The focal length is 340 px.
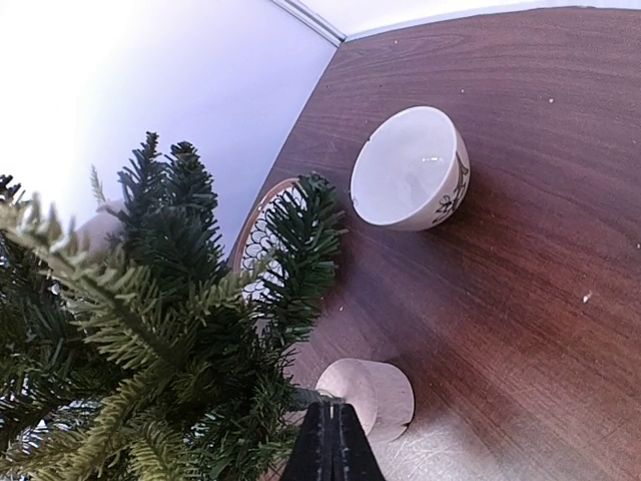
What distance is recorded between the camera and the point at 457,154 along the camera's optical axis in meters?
0.239

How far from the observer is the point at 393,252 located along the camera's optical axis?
342mm

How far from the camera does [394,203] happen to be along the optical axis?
32.2cm

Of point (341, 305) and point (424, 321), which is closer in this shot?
point (424, 321)

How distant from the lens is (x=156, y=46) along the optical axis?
522 millimetres

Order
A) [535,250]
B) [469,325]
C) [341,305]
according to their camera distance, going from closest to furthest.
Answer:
1. [535,250]
2. [469,325]
3. [341,305]

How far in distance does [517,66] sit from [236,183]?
0.569 m

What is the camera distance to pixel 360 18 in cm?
55.6

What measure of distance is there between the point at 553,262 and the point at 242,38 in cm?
66.3

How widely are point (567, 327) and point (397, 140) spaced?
9.01 inches

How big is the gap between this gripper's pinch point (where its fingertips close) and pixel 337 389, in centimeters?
19.3

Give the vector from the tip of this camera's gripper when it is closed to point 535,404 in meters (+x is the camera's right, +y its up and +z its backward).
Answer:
(0.143, -0.060, -0.092)

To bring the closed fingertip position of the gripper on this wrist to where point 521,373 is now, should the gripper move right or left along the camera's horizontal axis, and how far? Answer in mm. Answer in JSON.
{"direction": "right", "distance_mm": 138}

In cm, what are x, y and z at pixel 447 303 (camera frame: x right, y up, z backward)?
(10.4, -5.5, -27.4)

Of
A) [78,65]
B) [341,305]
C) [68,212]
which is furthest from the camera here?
[68,212]

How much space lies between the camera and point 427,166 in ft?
1.048

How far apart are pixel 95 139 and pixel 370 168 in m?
0.531

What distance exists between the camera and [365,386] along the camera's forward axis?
252mm

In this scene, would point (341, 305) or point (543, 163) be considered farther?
point (341, 305)

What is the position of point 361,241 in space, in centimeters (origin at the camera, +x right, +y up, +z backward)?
(4.0, -0.3, -38.6)

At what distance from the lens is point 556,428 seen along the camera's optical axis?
16.6 centimetres

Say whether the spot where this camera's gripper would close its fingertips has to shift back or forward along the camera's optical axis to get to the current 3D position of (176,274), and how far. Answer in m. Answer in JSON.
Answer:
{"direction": "forward", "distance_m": 0.032}

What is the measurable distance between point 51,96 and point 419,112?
0.635 meters

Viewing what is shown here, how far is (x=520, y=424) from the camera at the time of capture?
18.6 centimetres

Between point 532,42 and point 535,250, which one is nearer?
point 535,250

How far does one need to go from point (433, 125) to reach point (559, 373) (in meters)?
0.225

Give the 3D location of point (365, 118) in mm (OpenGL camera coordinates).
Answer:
(57, 171, -464)
